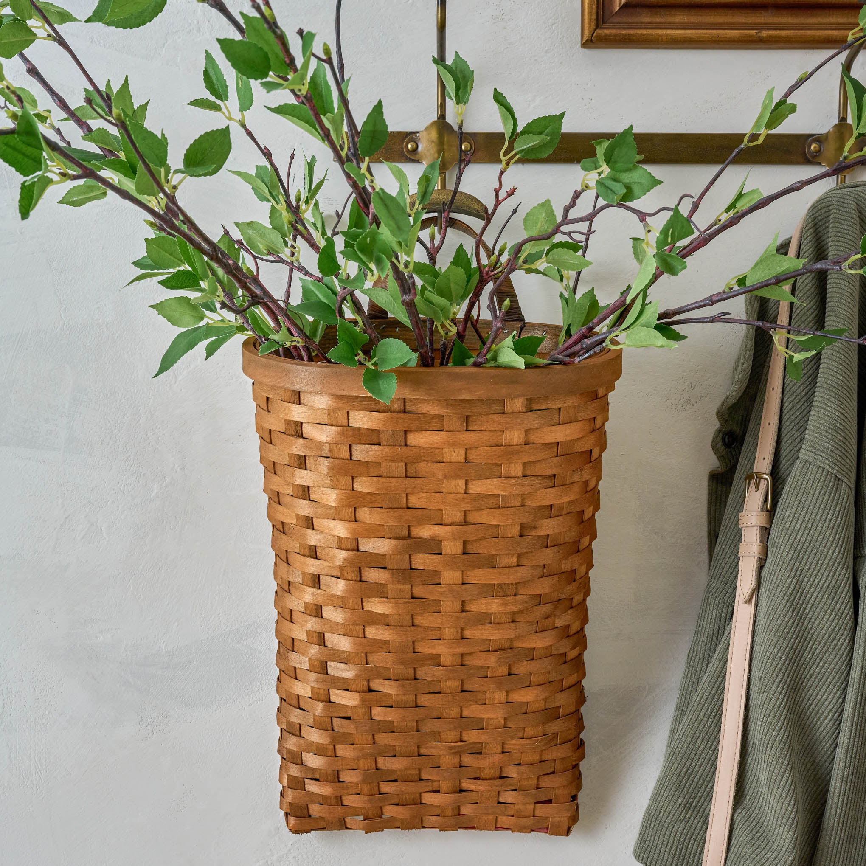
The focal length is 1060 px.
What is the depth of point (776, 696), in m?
0.905
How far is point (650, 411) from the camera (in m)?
1.046
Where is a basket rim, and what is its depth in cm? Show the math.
Pixel: (437, 378)
Endpoints: (245, 373), (617, 378)
Size in pixels = √((617 - 245)² + (378 - 373)²) = 372 px
True size ≈ 28.2 cm
Depth = focal length × true size / size in pixels = 1060 × 28.2 / 372 = 80.4 cm
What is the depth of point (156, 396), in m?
1.032
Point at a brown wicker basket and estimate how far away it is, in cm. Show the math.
Pixel: (430, 591)
Endpoints: (430, 826), (434, 369)
Size in pixels = √((434 - 430)² + (826 - 369)²) = 457 px
True size ≈ 37.6 cm
Depth = focal length × true size / size in pixels = 1060 × 37.6 / 457 = 87.2 cm
